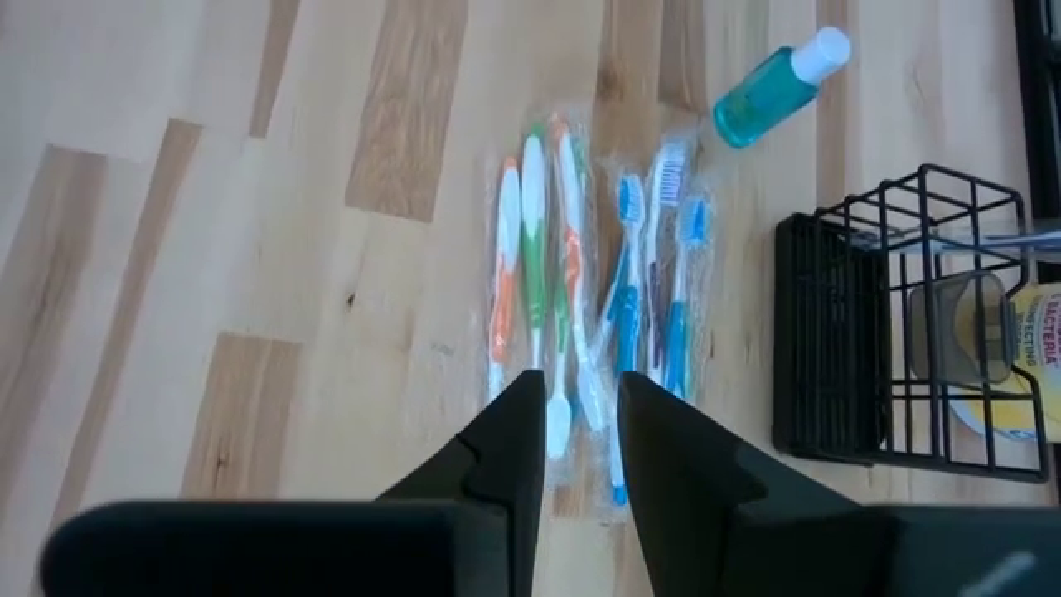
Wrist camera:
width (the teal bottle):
1.4 inches.
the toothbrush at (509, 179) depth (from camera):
12.2 inches.
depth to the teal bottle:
12.5 inches.
